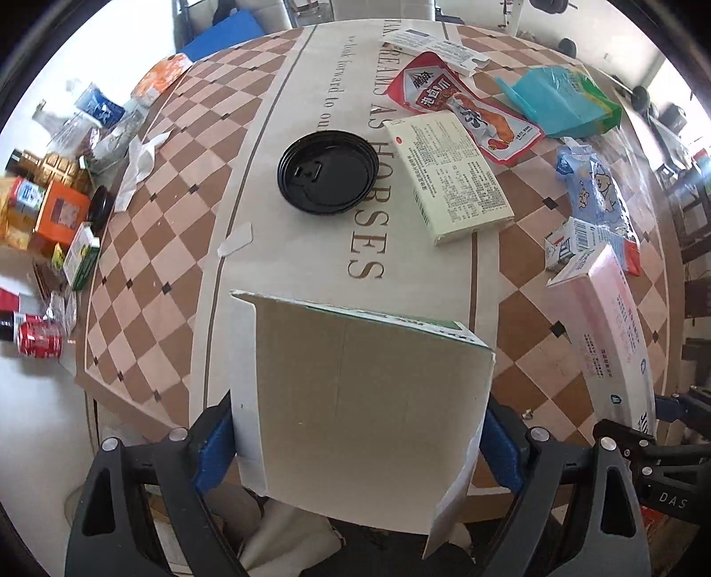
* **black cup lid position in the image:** (328, 172)
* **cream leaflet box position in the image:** (449, 175)
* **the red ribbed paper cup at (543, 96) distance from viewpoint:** red ribbed paper cup not visible
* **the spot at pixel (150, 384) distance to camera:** 0.241m
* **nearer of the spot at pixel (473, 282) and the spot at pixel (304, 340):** the spot at pixel (304, 340)
